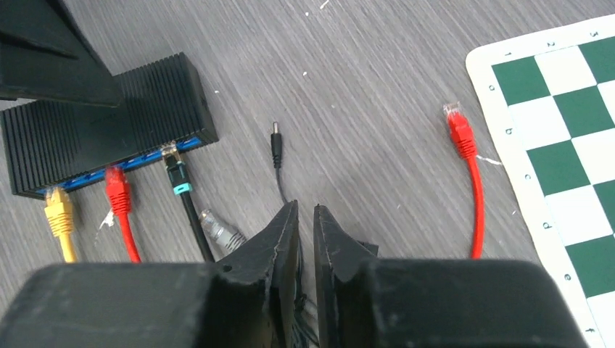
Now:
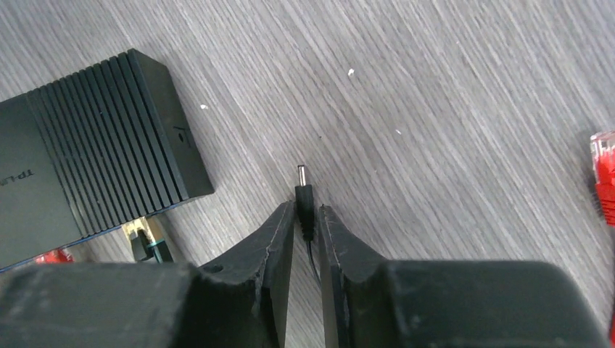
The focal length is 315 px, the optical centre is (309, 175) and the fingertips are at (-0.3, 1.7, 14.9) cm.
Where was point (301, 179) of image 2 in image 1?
[274, 130]
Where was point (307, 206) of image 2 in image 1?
[276, 147]
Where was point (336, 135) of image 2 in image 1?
[295, 108]
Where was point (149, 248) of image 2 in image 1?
[176, 164]
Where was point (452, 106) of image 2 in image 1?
[365, 92]
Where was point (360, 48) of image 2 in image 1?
[310, 60]
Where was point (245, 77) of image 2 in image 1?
[242, 76]
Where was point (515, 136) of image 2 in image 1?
[404, 110]
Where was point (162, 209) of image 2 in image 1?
[187, 140]
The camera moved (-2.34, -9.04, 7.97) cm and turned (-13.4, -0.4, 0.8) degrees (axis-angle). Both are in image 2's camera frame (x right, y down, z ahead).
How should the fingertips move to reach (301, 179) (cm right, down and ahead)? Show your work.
Same point in image 1: (274, 130)
Lens distortion: small
Without the rotation = (274, 130) rotated by (13.4, 0.4, -0.8) degrees = (273, 51)
Disparity in y = 51 - 179 = -128 px
Pixels from centre = 51 - 175 = -124 px
Depth = (focal length * move down - pixels from centre * move ahead) / disparity = (315 * (-9.04) - (-124) * 7.97) / (-128) = (-2847.6 - (-988.28)) / (-128) = -1859.32 / (-128) = 14.5 cm
Right of the camera = (x - centre x) * depth / focal length = (301 - 309) * 14.5 / 315 = -0.4 cm
Down from the camera = (y - centre y) * depth / focal length = (179 - 175) * 14.5 / 315 = 0.2 cm
Offset = (right, down, depth) - fingertips = (-0.4, 0.2, 14.5) - (-0.3, 1.7, 14.9) = (-0.1, -1.5, -0.4) cm
Between the fingers? maybe
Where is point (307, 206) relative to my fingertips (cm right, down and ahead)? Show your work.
Same point in image 1: (276, 147)
Lens distortion: small
Without the rotation = (276, 147) rotated by (13.4, 0.4, -0.8) degrees = (276, 70)
Disparity in y = 70 - 206 = -136 px
Pixels from centre = 70 - 175 = -105 px
Depth = (focal length * move down - pixels from centre * move ahead) / disparity = (315 * (-9.04) - (-105) * 7.97) / (-136) = (-2847.6 - (-836.85)) / (-136) = -2010.75 / (-136) = 14.8 cm
Right of the camera = (x - centre x) * depth / focal length = (307 - 309) * 14.8 / 315 = -0.1 cm
Down from the camera = (y - centre y) * depth / focal length = (206 - 175) * 14.8 / 315 = 1.5 cm
Offset = (right, down, depth) - fingertips = (-0.1, 1.5, 14.8) - (-0.3, 1.7, 14.9) = (0.2, -0.2, -0.1) cm
Between the fingers? yes
